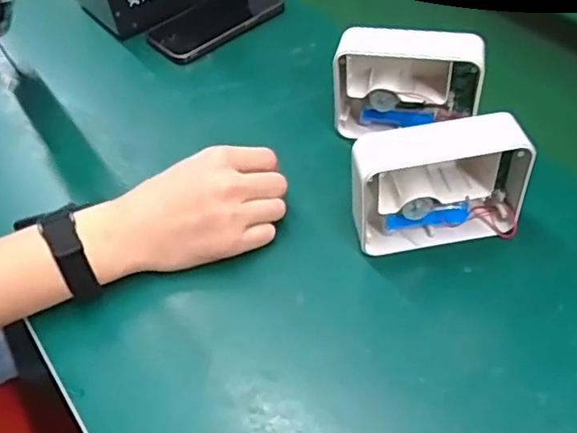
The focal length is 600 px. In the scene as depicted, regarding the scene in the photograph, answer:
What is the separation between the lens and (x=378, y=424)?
1.290 feet

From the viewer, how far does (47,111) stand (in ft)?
2.18

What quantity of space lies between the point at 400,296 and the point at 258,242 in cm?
12.1

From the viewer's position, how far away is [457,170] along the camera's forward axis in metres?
0.47

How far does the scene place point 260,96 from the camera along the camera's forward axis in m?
0.64

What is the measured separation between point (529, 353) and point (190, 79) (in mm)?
451

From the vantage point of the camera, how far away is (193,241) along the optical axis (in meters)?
0.47

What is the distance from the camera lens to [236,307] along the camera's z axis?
1.523 ft

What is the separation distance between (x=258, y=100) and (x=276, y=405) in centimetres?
33.5

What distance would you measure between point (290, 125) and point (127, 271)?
0.23 m

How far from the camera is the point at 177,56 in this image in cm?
69.3

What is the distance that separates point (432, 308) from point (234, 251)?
0.517 ft

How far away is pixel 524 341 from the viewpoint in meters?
0.42

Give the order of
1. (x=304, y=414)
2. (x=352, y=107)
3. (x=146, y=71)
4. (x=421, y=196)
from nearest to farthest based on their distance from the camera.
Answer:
(x=304, y=414) < (x=421, y=196) < (x=352, y=107) < (x=146, y=71)

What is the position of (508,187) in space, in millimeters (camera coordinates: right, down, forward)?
(179, -23, 484)

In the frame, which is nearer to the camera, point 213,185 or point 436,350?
point 436,350

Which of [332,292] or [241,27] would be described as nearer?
[332,292]

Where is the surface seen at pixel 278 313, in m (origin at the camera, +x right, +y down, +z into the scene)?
(-0.008, 0.074, 0.455)

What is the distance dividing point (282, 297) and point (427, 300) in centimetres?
11.0

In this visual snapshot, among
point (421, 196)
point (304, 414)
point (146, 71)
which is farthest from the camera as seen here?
point (146, 71)

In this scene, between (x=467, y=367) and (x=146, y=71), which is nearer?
(x=467, y=367)

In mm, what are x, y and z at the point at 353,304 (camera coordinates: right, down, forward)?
(49, 66, 450)

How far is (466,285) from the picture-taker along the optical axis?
18.04 inches
